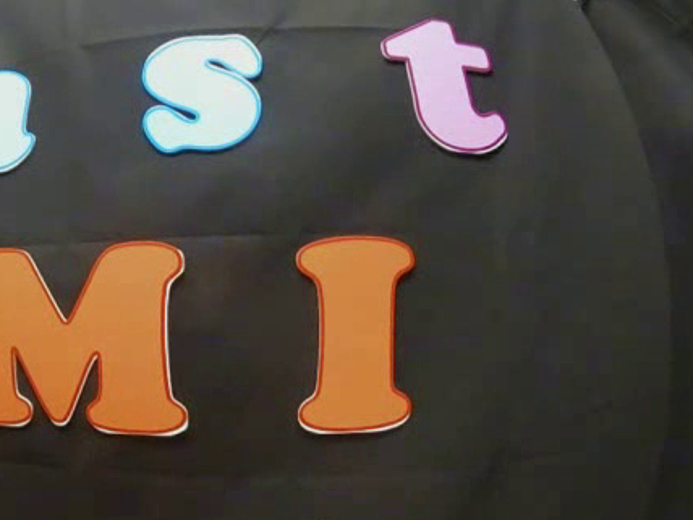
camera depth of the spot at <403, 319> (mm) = 732
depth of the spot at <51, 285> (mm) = 659
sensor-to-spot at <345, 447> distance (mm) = 689
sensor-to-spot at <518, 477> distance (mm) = 715
